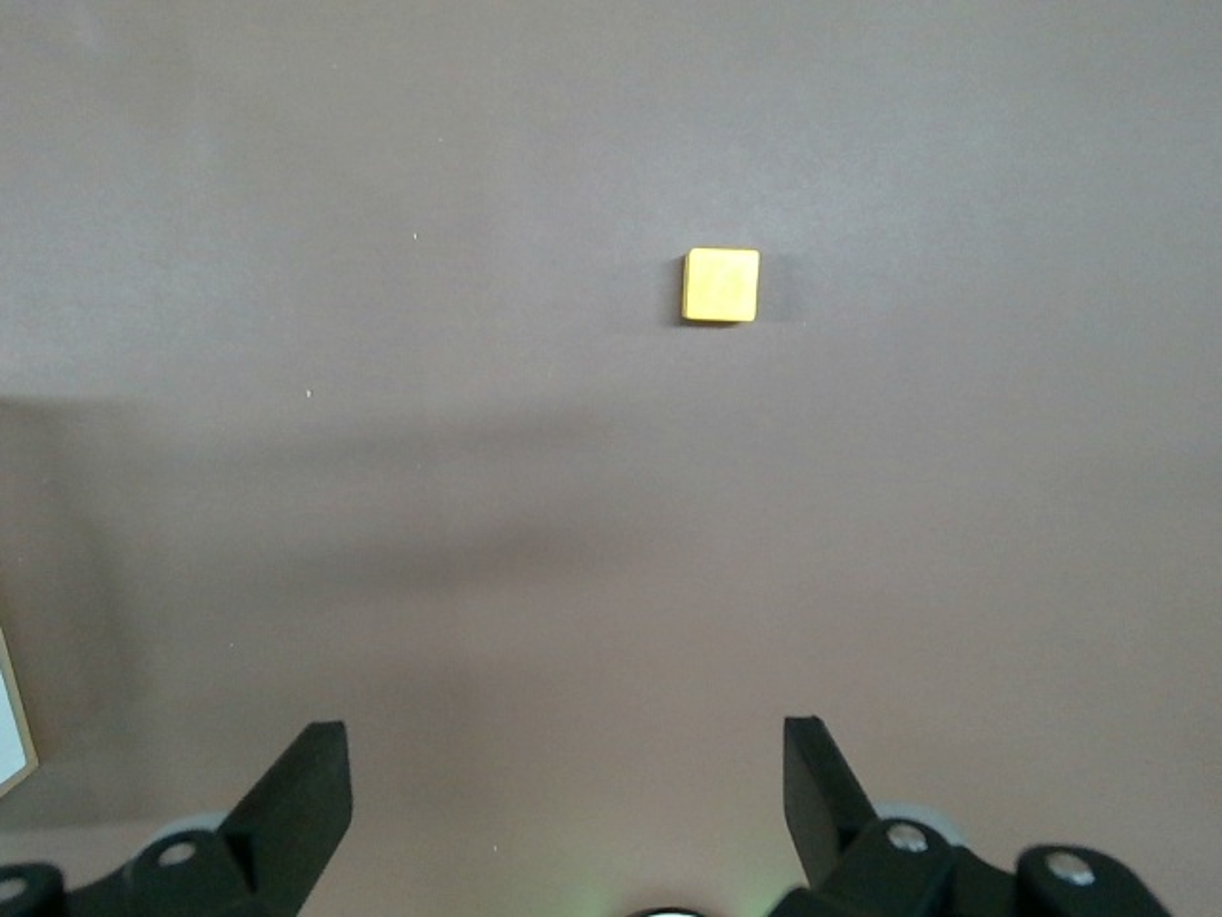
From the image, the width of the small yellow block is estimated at 5.4 centimetres.
